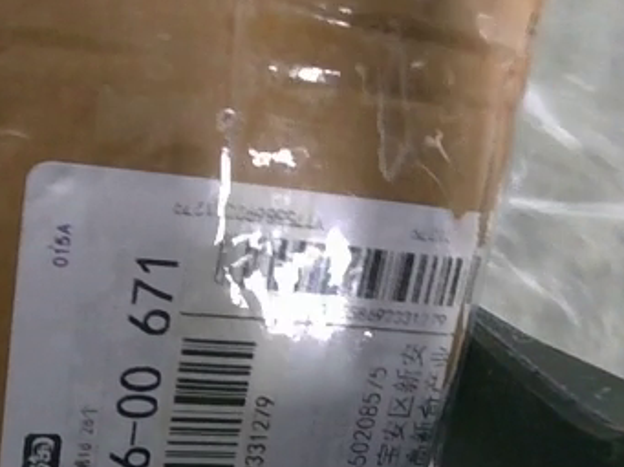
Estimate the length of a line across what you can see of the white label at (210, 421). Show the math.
Physical size ≈ 6.2 cm
Edges: (6, 400), (432, 444)
Apparent size = √((432 − 6)² + (444 − 400)²) = 428 px
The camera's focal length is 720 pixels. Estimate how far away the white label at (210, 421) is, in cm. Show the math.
Distance = focal length × physical size ÷ apparent size = 720 × 6.2 ÷ 428 = 10.4 cm
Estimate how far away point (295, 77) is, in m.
0.09
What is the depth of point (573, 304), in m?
0.20
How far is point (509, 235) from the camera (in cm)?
18.7
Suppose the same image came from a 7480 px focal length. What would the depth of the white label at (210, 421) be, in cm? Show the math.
Distance = focal length × physical size ÷ apparent size = 7480 × 6.2 ÷ 428 = 108.4 cm
